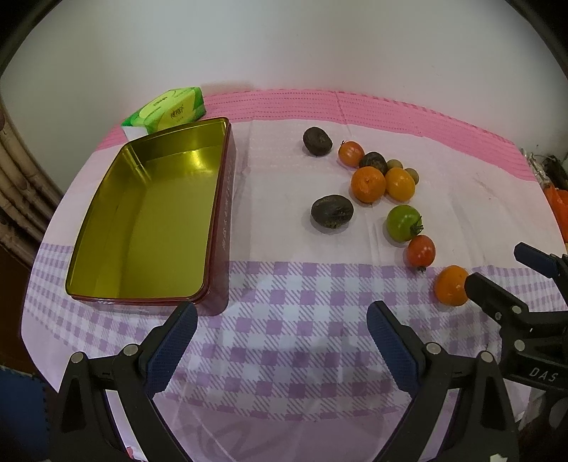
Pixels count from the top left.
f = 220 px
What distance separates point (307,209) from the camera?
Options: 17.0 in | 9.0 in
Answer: 9.0 in
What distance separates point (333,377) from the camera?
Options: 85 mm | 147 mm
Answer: 147 mm
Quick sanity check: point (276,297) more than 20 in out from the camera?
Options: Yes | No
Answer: No
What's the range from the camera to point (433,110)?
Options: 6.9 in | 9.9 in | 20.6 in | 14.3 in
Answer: 14.3 in
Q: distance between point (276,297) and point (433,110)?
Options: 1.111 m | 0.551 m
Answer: 0.551 m
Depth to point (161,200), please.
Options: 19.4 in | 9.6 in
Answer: 9.6 in
